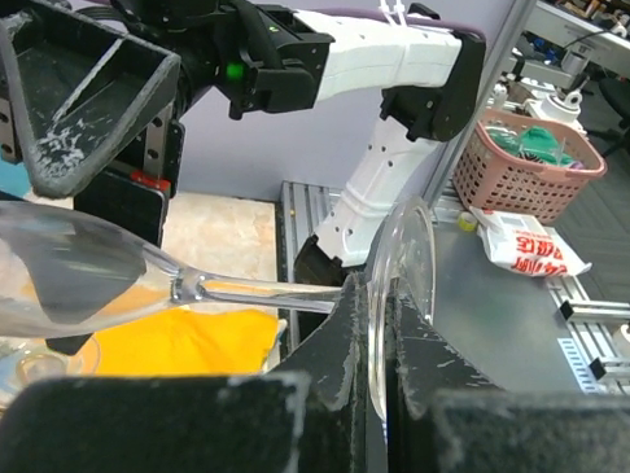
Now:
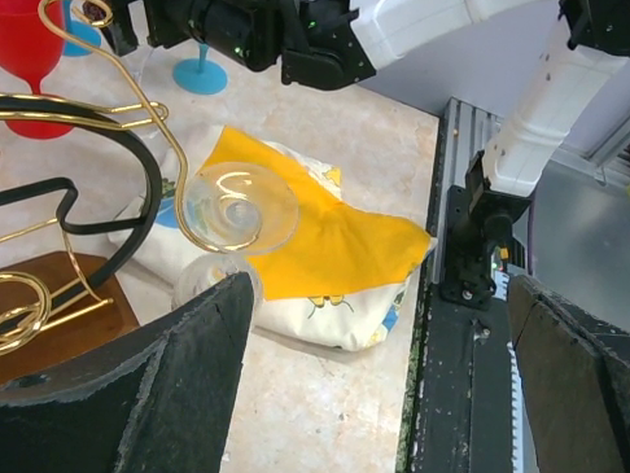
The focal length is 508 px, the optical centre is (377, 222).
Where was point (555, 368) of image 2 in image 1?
on the gripper
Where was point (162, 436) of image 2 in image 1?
on the gripper
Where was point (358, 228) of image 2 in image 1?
[207, 332]
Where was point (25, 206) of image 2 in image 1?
out of view
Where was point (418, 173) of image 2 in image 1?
[262, 260]
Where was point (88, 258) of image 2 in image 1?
out of view
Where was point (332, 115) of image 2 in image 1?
[168, 228]
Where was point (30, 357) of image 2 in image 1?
out of view
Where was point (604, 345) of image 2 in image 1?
on the gripper
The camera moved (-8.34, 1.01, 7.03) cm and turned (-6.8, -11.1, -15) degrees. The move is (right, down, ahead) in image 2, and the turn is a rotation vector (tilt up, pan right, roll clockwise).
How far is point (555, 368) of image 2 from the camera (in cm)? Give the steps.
Match in image 1: it moves with the camera, so can't triangulate
Depth ≈ 10.8 cm
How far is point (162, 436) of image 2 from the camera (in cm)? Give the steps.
Match in image 1: it moves with the camera, so can't triangulate
Depth ≈ 8.9 cm
